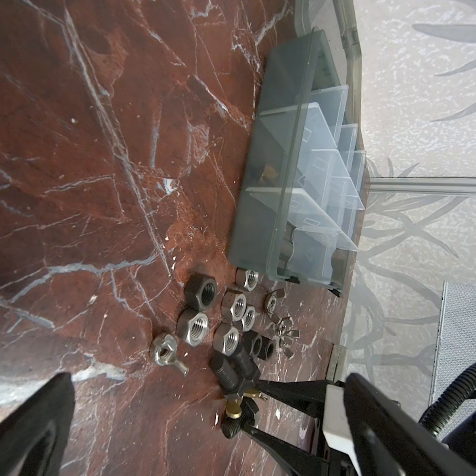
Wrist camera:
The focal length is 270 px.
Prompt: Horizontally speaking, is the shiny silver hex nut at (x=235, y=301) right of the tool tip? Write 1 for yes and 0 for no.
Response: 1

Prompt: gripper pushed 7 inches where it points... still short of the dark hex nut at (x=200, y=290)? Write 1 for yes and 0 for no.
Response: 0

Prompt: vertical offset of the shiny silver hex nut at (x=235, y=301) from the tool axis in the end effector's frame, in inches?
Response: 2.7 inches down

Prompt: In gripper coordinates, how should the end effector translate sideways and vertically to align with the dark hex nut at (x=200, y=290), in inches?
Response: 0.2 inches left and 1.3 inches down

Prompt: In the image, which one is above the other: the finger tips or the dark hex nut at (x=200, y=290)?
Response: the dark hex nut at (x=200, y=290)

